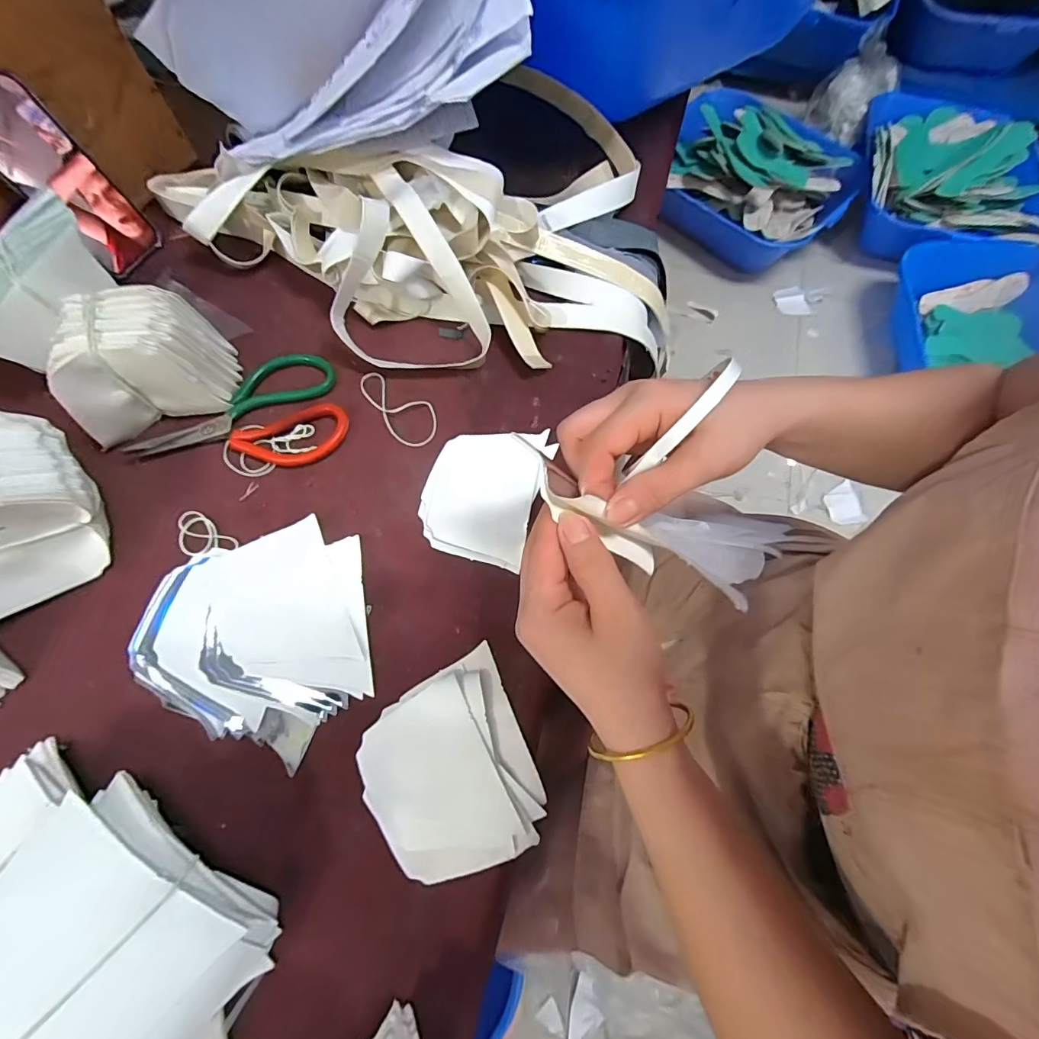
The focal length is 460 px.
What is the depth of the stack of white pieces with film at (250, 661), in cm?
34.8
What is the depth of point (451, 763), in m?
0.33
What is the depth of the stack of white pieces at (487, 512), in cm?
40.8
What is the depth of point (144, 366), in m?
0.35
